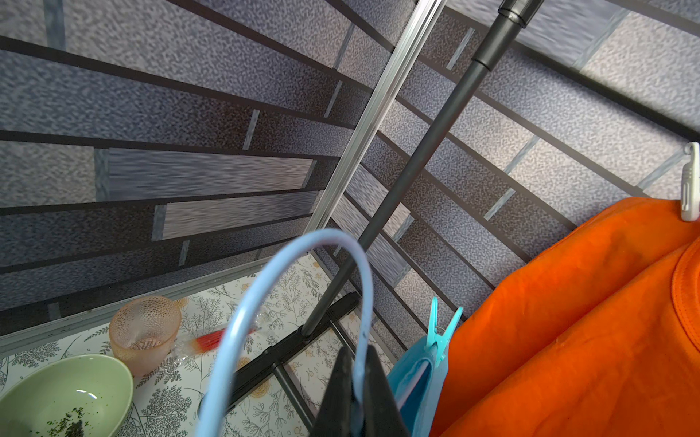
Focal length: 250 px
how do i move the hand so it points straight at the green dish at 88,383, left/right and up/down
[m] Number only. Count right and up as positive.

(-0.346, -0.238)

